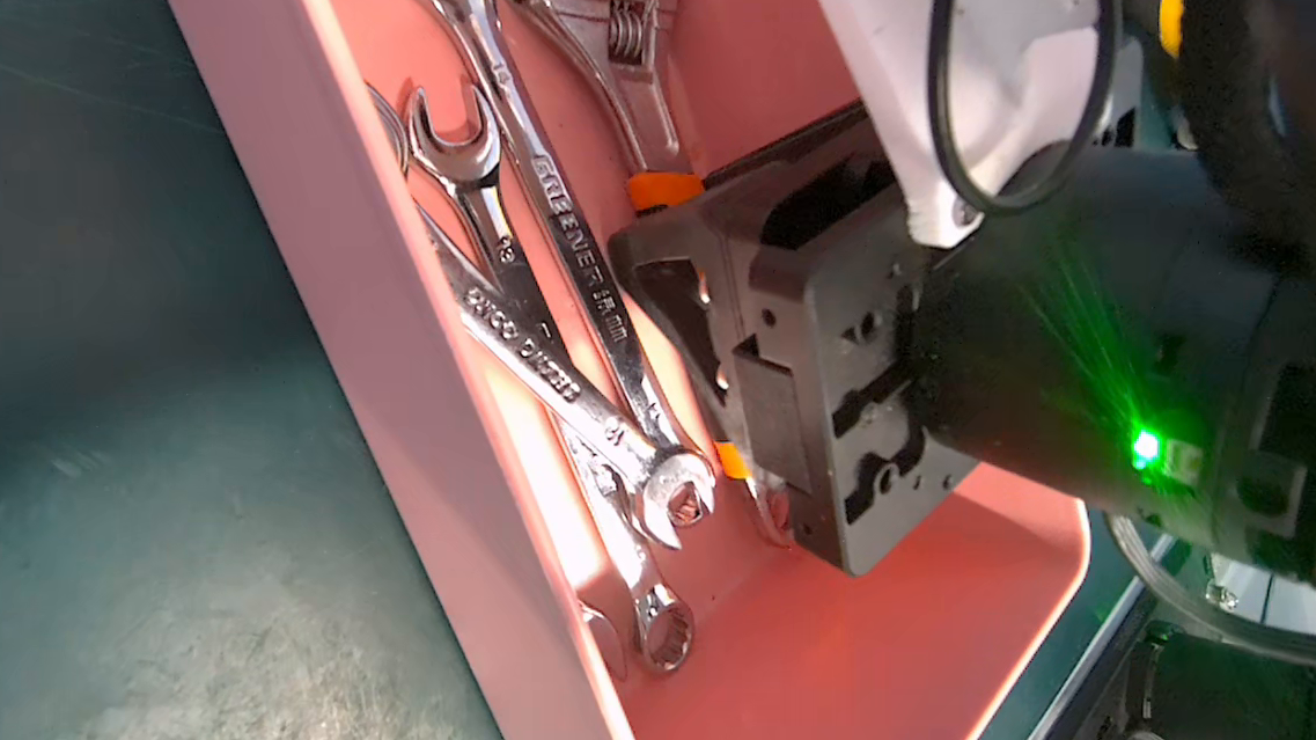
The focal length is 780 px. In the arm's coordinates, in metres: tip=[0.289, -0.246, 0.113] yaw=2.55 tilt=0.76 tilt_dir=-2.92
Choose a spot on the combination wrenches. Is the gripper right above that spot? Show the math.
Combination wrenches: at (575, 254)
Where the gripper would land: (313, 548)
Error right in the image: about 0.070 m
Error up in the image: about 0.066 m
Image right, in the arm's axes = (cos(yaw), sin(yaw)) = (cos(2.55), sin(2.55)) = (-0.830, 0.558)
Image up, in the arm's axes = (-sin(yaw), cos(yaw)) = (-0.558, -0.830)
Move = error right * image right + error up * image up = 0.070 * (-0.830, 0.558) + 0.066 * (-0.558, -0.830) = (-0.095, -0.016) m
New position = tip + move = (0.289, -0.246) + (-0.095, -0.016) = (0.194, -0.262) m
Length of the move = sqrt((-0.095)^2 + (-0.016)^2) = 0.096 m
Lined up (within 0.02 m)? 0.096 >= 0.02, so no
